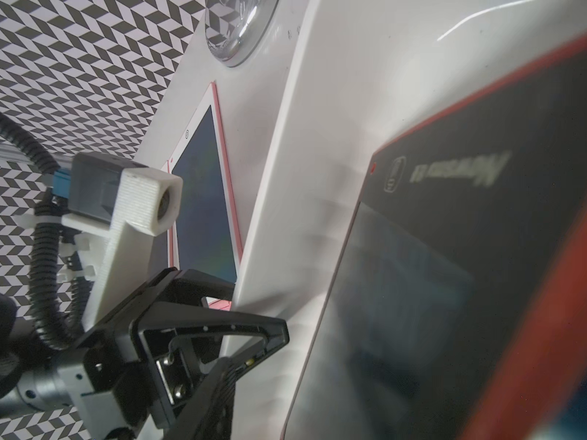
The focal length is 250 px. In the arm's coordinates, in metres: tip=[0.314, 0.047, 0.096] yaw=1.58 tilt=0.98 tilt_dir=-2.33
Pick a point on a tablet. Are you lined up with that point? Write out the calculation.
Tablet: pixel (205, 248)
Going straight down, the gripper lands at: (357, 332)
Error right in the image ≈ -0.199 m
Error up in the image ≈ 0.054 m
Image right, in the arm's axes = (cos(yaw), sin(yaw)) = (cos(1.58), sin(1.58)) = (-0.009, 1.000)
Image up, in the arm's axes = (-sin(yaw), cos(yaw)) = (-1.000, -0.009)
Move = error right · image right + error up · image up = -0.199 · (-0.009, 1.000) + 0.054 · (-1.000, -0.009) = (-0.052, -0.199) m
New position = tip + move = (0.314, 0.047) + (-0.052, -0.199) = (0.262, -0.152) m
Length of the move = √((-0.052)² + (-0.199)²) = 0.206 m
Lined up (within 0.02 m)? 0.206 ≥ 0.02, so no
